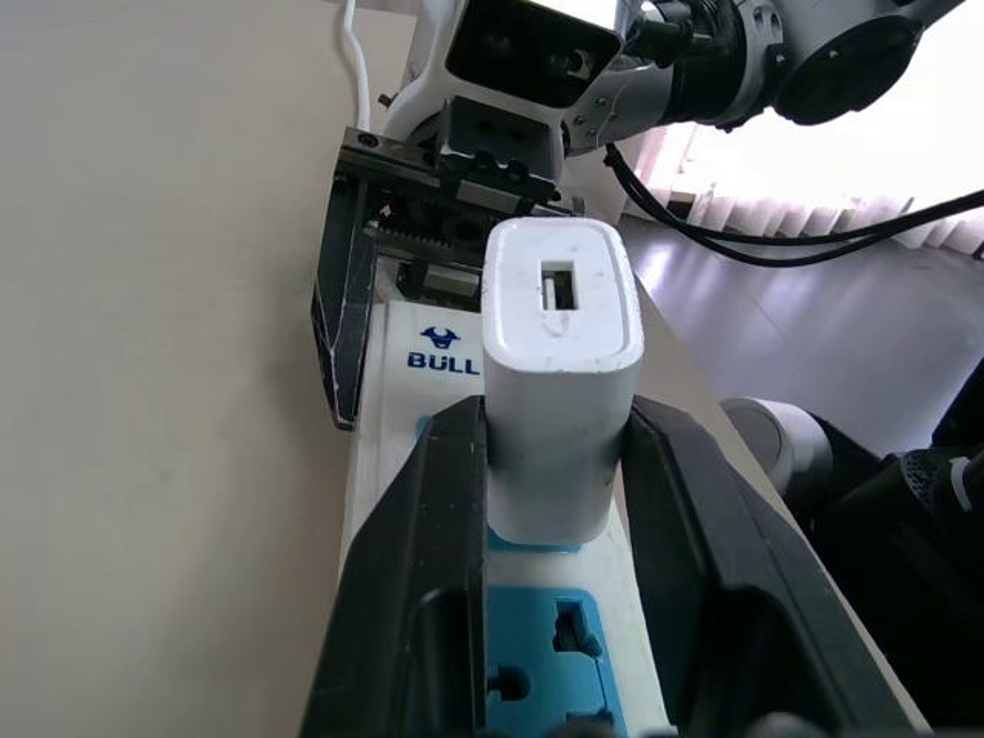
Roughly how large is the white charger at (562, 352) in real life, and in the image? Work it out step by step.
Real span ≈ 5.8 cm
Opposite edges: (562, 219), (562, 543)
Span in pixels = 543 - 219 = 324 px
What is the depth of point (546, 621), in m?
0.102
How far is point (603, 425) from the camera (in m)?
0.090
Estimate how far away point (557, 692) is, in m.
0.094
